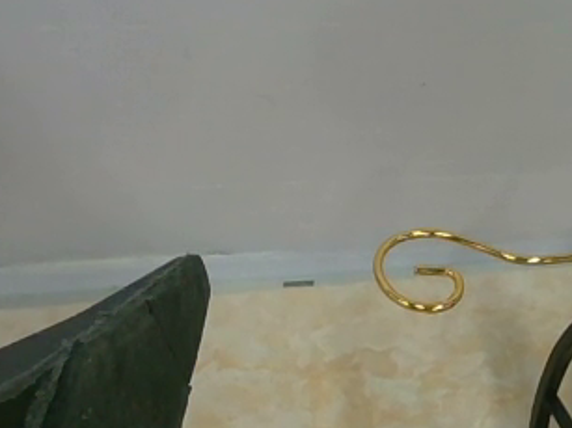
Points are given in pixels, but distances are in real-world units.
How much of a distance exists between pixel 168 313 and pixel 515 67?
441 millimetres

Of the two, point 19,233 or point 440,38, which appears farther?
point 19,233

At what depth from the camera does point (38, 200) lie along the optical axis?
0.582 meters

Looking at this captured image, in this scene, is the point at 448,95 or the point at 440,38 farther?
the point at 448,95

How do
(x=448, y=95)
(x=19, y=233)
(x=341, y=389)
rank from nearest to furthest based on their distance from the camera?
(x=448, y=95) → (x=341, y=389) → (x=19, y=233)

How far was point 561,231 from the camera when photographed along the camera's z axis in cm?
66.1

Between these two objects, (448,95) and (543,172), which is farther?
(543,172)

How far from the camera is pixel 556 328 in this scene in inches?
23.75

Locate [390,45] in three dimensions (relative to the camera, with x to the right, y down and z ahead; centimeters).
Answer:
(7.2, -11.6, 49.2)

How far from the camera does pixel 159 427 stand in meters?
0.130

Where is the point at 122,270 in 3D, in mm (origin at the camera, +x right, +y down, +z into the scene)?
(-133, 46, 639)

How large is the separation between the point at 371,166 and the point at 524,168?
0.437 ft

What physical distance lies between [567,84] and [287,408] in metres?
0.324

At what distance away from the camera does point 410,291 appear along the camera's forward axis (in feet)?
2.070

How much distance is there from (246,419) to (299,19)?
0.291 metres

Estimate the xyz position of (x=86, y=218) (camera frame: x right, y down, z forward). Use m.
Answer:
(-0.152, 0.003, 0.603)

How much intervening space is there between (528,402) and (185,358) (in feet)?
1.576

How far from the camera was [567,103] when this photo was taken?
0.542 metres

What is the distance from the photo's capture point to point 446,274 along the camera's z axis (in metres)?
0.621

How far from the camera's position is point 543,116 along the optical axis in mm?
551

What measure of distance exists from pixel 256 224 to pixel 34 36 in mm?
230

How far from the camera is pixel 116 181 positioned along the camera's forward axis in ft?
1.887

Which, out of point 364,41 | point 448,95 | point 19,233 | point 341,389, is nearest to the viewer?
point 364,41
